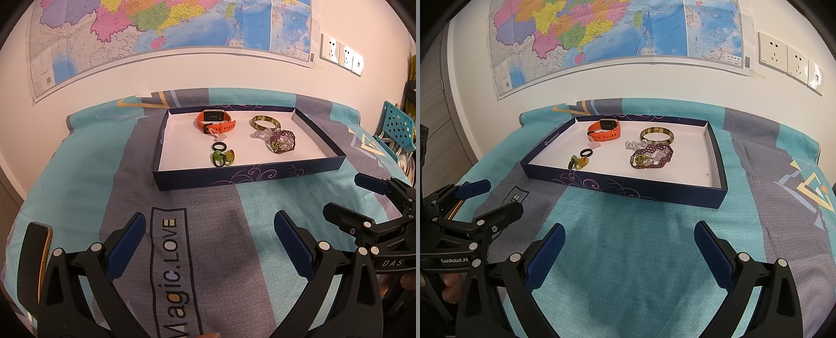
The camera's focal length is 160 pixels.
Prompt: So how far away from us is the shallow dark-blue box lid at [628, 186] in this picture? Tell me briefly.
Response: Around 17.6 cm.

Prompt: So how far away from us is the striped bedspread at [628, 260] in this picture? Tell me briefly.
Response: Around 13.3 cm.

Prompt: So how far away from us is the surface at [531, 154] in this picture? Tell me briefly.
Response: Around 24.0 cm.

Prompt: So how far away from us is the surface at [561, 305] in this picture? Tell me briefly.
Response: Around 9.9 cm.

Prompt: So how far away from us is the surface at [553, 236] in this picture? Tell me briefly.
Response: Around 8.8 cm.

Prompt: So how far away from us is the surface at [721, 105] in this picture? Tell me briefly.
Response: Around 30.7 cm.

